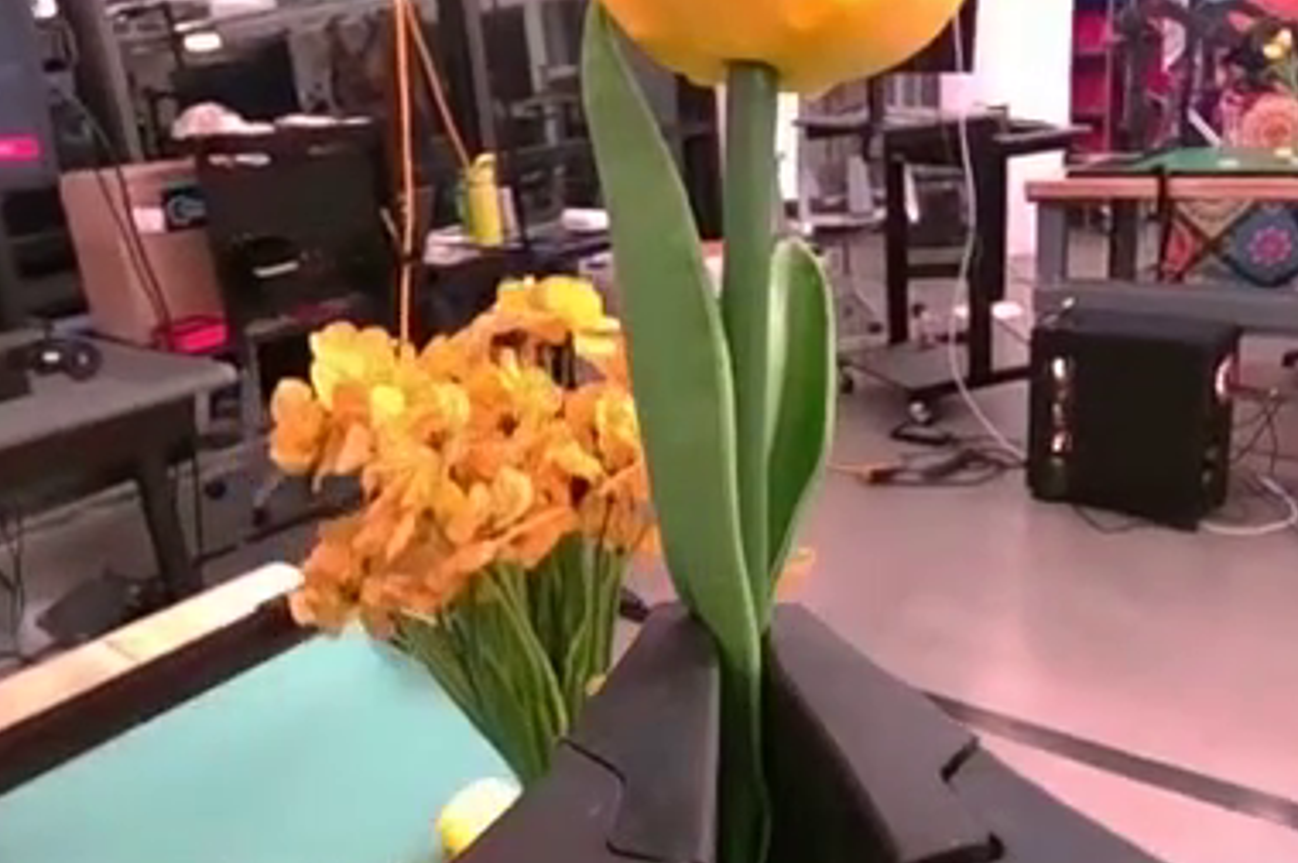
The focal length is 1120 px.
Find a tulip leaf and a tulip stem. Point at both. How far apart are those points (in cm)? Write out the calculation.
Tulip leaf: pixel (669, 306), depth ≈ 9.5 cm
Tulip stem: pixel (751, 80), depth ≈ 9.6 cm
Difference in the image plane ≈ 2.1 cm
Depth difference = 9.6 − 9.5 = 0.1 cm
Distance = √(difference in the image plane² + depth difference²) = √(2.1² + 0.1²) = 2.1 cm
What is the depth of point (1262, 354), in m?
3.325
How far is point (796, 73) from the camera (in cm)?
9.6
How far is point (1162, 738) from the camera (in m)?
2.091
